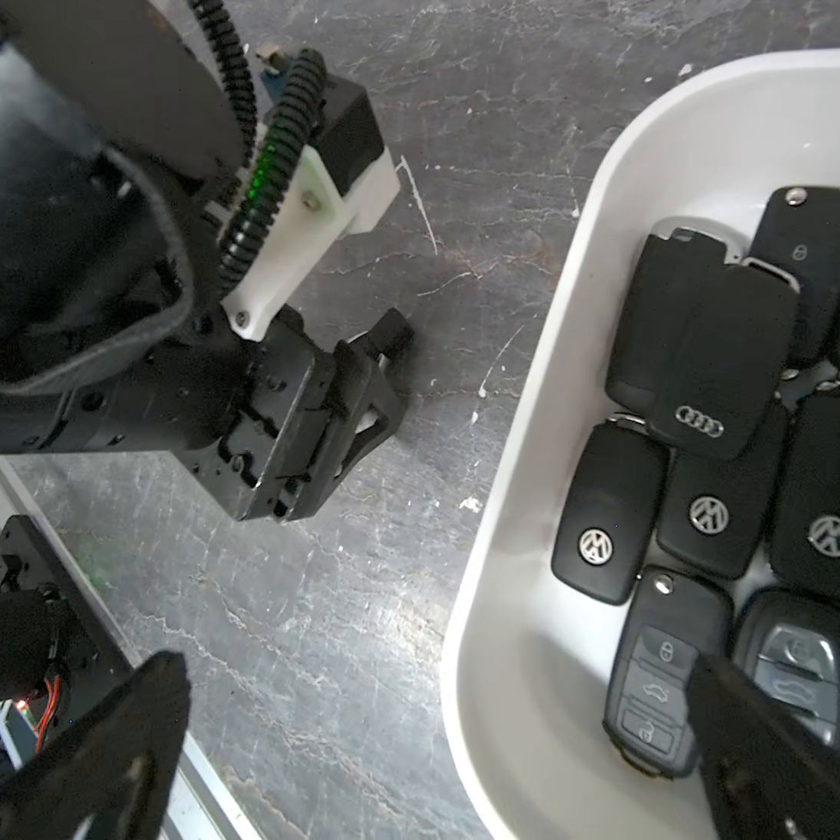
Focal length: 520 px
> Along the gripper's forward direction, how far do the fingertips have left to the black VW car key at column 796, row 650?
2.1 inches.
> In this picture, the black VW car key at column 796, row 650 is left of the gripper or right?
Right.
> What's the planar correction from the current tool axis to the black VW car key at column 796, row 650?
4.5 inches right, then 2.4 inches down.
